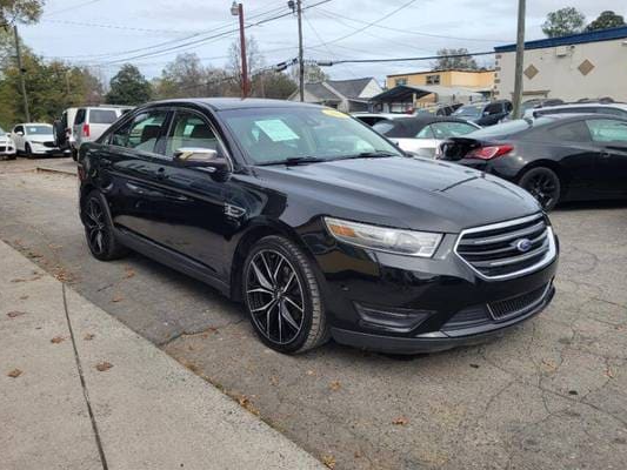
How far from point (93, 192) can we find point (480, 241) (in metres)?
4.18

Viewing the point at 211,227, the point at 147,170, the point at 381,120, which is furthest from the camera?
the point at 381,120

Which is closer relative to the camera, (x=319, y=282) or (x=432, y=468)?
(x=432, y=468)

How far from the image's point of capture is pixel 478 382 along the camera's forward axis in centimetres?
325

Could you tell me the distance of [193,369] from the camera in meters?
3.50

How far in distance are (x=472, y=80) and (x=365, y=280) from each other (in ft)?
251

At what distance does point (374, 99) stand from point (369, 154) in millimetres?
39294

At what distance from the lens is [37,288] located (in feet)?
16.6

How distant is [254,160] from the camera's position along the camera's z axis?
3960mm

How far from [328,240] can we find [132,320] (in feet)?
6.25

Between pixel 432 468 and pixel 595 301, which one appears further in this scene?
pixel 595 301

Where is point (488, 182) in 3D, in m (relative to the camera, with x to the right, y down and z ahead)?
(1.17, -0.35, 3.85)

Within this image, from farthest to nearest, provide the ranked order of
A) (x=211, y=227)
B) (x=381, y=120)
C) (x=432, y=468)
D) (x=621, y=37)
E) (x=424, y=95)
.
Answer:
(x=424, y=95) > (x=621, y=37) > (x=381, y=120) > (x=211, y=227) > (x=432, y=468)

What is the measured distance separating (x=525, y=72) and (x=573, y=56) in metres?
2.95

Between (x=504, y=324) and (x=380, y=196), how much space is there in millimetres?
998

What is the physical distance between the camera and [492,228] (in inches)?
126

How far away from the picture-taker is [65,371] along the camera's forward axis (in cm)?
345

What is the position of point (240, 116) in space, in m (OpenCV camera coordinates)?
(-0.55, -0.89, 4.32)

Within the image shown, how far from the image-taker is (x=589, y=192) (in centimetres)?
770

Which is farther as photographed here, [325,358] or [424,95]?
[424,95]

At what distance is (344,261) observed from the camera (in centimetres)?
314

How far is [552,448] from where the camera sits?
2.64 metres

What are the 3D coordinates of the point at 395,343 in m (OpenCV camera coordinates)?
(0.44, 0.59, 3.11)
